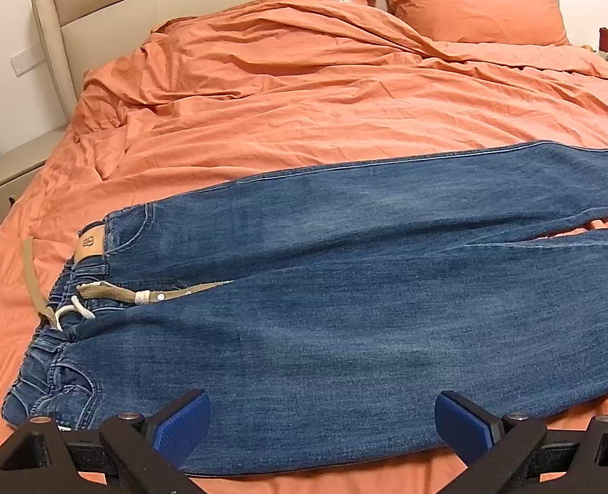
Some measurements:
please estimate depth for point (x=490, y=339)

345 mm

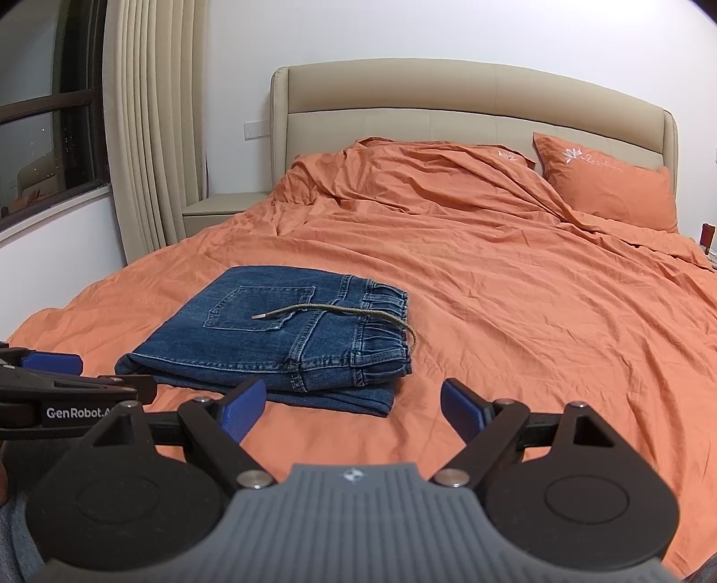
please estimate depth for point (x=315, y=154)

1219 mm

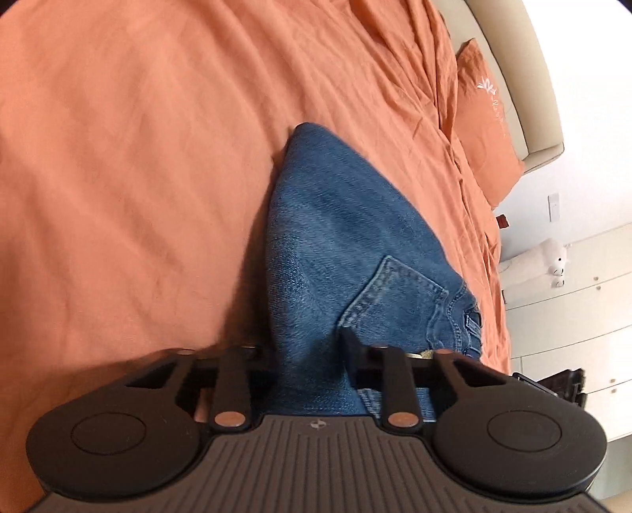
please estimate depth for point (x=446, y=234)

466 mm

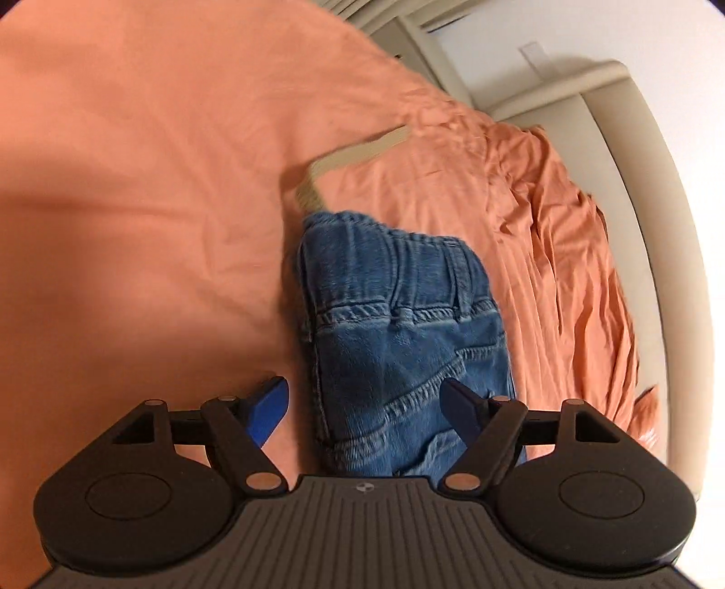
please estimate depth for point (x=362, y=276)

175 mm

